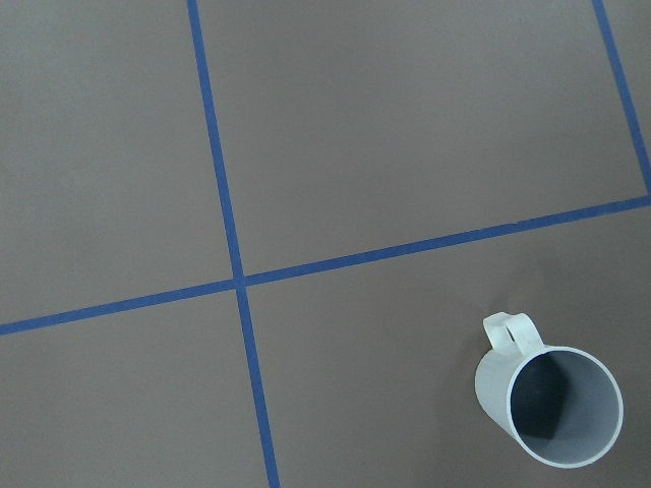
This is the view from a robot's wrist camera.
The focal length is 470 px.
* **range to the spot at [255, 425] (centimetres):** 43.4
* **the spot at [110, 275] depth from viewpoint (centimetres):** 45.7
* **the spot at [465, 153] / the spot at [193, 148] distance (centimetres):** 26.6
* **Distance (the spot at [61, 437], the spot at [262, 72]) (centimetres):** 40.0
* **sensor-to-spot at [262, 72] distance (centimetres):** 47.5
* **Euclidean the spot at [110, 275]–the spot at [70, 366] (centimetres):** 9.3
